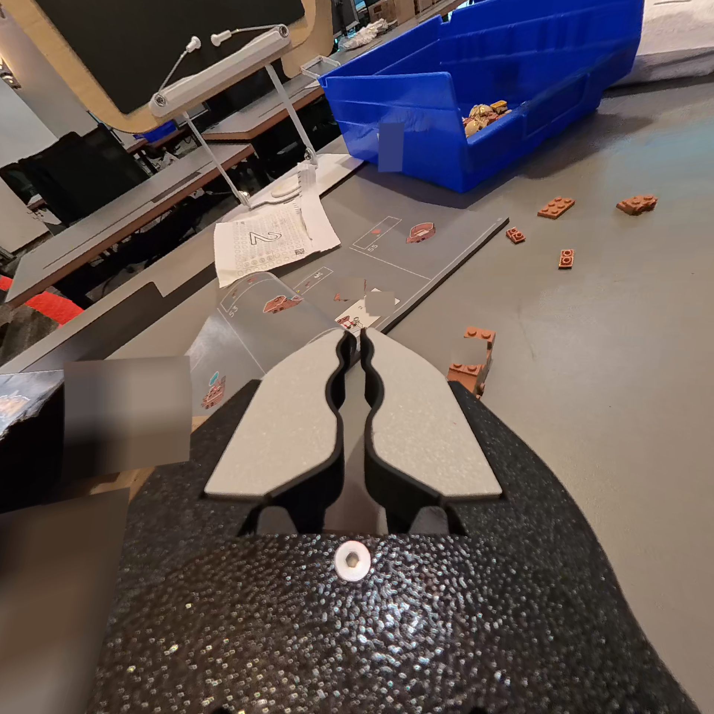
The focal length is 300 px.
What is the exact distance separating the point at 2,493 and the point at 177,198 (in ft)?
4.974

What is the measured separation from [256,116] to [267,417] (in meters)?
2.047

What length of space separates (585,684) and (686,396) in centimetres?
16.6

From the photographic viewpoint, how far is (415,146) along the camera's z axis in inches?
12.81

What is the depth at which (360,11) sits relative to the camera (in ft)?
7.737

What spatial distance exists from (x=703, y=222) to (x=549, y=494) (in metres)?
0.259

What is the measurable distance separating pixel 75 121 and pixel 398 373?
25.158ft

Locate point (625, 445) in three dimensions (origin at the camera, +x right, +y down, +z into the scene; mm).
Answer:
(124, 41, 139)

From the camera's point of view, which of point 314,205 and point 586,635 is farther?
point 314,205

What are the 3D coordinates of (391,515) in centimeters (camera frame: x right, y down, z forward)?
(1.7, 8.0, 15.2)

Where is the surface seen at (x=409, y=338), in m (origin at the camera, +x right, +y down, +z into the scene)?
(0.039, -0.014, 0.221)

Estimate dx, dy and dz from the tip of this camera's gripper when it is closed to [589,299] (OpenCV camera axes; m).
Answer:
(0.149, -0.026, 0.048)

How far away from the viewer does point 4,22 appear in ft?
13.789

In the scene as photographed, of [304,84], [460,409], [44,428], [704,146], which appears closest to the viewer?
[460,409]

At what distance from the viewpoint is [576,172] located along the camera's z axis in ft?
0.896

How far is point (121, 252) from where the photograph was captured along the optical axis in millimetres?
1428

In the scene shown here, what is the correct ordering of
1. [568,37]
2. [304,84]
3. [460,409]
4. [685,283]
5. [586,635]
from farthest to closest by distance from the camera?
1. [304,84]
2. [568,37]
3. [685,283]
4. [460,409]
5. [586,635]

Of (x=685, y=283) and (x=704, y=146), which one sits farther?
(x=704, y=146)

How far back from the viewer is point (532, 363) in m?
0.177

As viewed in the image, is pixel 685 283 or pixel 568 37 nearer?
pixel 685 283

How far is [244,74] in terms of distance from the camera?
41.4 cm

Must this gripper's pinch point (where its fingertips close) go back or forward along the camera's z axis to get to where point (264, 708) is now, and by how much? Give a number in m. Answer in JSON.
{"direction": "back", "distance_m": 0.107}

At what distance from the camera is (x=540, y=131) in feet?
0.957

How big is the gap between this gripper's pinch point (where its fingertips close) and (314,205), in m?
0.324

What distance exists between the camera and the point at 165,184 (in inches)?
60.35

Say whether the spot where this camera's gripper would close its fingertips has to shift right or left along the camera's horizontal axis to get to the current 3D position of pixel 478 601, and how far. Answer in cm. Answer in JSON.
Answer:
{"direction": "right", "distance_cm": 1.9}
